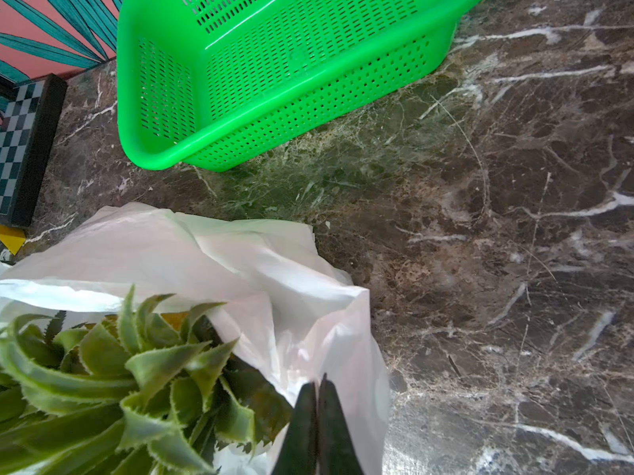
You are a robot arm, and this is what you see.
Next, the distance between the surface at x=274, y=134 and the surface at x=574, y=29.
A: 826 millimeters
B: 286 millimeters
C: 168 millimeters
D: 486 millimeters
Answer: B
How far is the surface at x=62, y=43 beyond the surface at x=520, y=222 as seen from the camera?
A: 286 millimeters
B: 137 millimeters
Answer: A
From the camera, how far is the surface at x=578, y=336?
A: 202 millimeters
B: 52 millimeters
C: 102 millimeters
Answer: A
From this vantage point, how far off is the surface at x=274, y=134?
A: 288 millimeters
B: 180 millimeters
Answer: A
